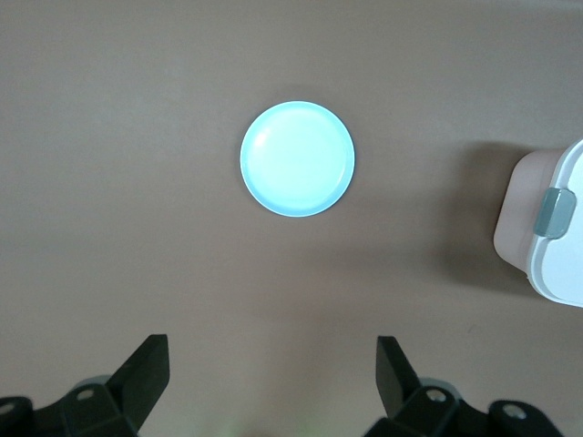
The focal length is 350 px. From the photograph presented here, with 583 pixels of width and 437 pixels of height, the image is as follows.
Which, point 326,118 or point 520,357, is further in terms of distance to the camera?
point 520,357

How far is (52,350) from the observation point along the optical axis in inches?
25.39

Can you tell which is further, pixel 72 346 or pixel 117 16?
pixel 72 346

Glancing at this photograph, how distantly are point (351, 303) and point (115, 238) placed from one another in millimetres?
432

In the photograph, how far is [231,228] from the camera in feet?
2.00

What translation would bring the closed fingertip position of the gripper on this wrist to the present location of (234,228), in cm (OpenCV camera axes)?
(-9.3, -5.2, 44.7)

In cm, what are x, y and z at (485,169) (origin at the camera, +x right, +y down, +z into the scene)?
(32.8, -9.0, 60.1)

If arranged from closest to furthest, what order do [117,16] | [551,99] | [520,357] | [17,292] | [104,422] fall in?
[104,422] < [117,16] < [551,99] < [17,292] < [520,357]

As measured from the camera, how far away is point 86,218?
0.60m

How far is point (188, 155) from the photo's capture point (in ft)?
1.93

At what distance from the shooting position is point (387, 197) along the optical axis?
1.992ft

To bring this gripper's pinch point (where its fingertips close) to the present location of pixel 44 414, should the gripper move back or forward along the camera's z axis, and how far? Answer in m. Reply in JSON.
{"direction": "back", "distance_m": 0.062}

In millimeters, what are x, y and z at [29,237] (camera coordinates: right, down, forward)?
(-459, 26, 606)

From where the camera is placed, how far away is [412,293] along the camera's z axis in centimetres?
64.0

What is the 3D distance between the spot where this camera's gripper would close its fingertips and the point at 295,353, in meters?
0.53

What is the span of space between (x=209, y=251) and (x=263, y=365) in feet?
0.79

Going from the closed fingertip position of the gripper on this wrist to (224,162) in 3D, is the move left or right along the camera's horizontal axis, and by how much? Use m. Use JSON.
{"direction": "left", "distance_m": 0.106}

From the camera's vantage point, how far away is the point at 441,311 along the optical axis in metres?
0.65

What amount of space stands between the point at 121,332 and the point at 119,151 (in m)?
0.33

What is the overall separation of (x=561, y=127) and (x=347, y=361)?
1.821 ft

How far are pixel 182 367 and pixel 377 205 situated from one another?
466mm

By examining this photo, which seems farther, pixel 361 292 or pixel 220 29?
pixel 361 292

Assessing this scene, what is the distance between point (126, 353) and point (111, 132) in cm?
39.9

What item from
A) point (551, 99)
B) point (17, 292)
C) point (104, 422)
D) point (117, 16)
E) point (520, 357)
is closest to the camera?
point (104, 422)

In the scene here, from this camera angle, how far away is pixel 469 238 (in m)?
0.62

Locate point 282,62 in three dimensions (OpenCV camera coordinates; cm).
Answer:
(-1.9, -25.7, 56.4)

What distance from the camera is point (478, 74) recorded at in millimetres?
573
